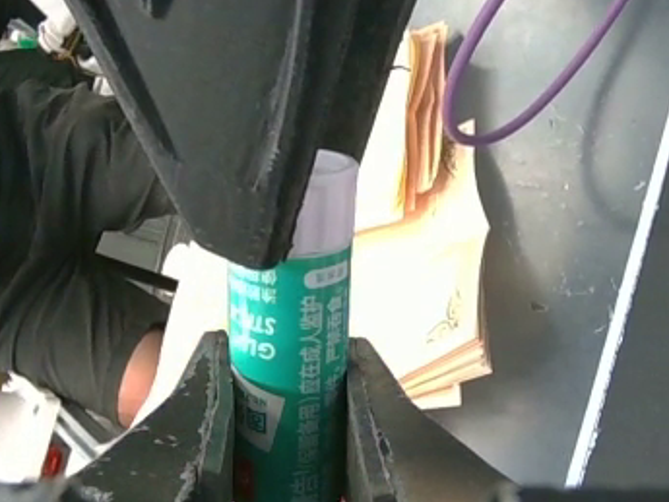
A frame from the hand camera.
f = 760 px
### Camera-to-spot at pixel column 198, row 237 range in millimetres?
102 mm.

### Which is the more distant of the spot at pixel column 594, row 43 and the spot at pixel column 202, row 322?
The spot at pixel column 202, row 322.

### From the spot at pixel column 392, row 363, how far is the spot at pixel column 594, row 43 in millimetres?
235 mm.

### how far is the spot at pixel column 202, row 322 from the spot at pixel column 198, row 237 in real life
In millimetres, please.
584 mm.

